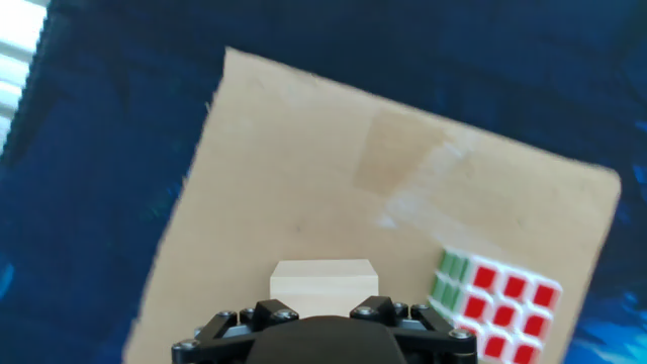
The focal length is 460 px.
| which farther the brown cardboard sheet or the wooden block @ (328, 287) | the brown cardboard sheet |
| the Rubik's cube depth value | 26.5 centimeters |
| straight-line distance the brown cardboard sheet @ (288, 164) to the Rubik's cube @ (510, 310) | 16.6 centimeters |
